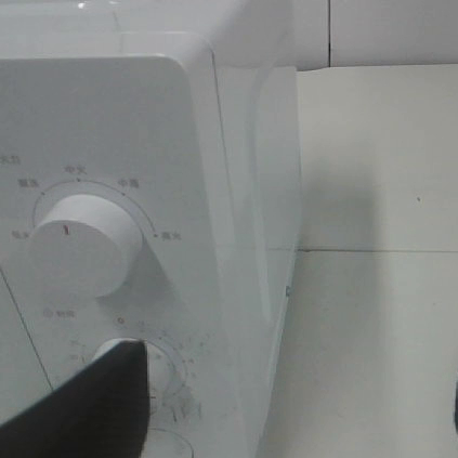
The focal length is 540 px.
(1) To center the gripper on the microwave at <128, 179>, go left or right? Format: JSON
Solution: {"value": "left"}
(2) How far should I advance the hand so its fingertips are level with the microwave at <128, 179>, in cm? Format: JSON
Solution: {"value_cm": 9.4}
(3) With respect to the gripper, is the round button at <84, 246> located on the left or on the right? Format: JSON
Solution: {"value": "left"}
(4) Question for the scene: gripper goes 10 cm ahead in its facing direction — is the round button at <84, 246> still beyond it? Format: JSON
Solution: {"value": false}
